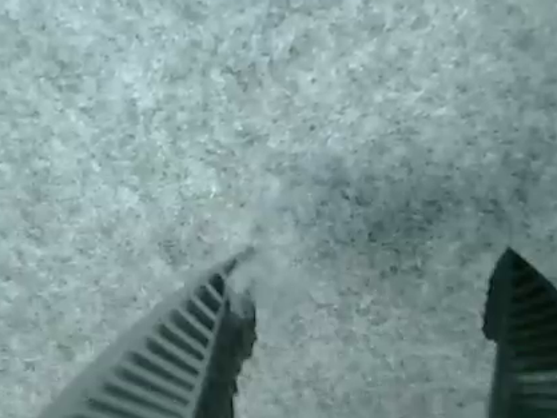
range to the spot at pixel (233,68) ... 13 centimetres
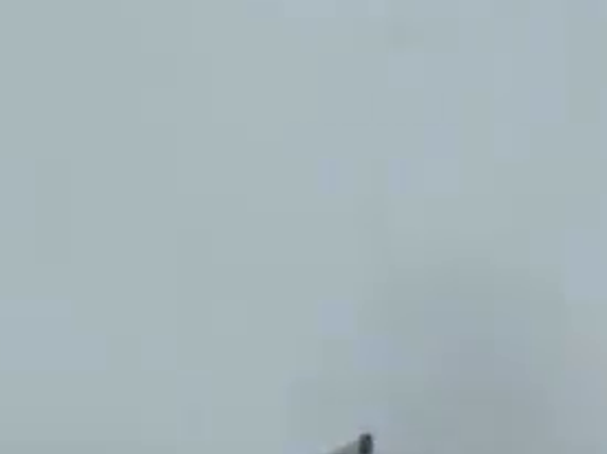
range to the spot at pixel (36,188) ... 35 centimetres
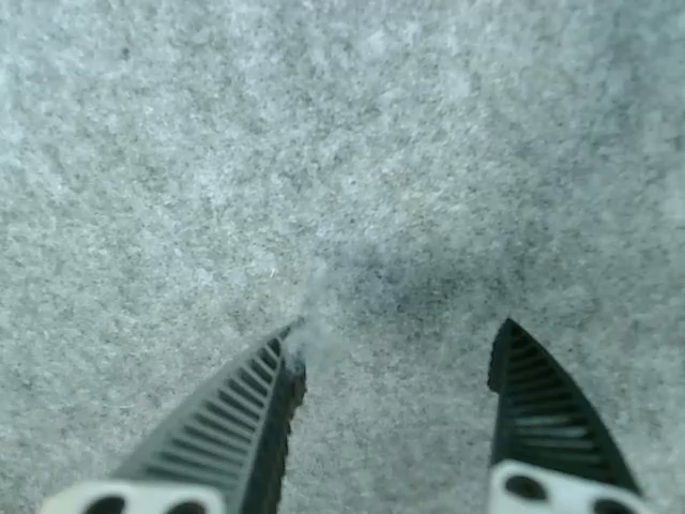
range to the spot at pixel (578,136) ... 12 centimetres
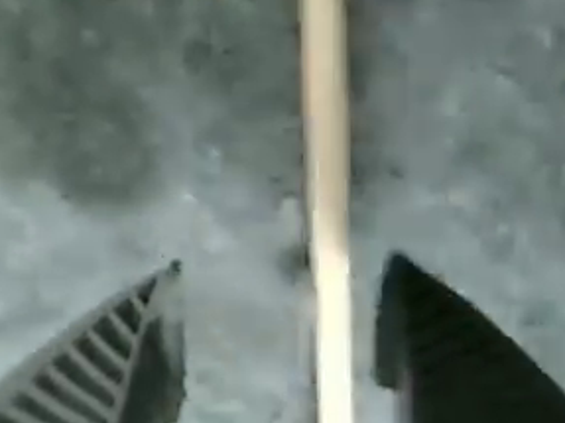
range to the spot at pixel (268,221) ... 14 centimetres
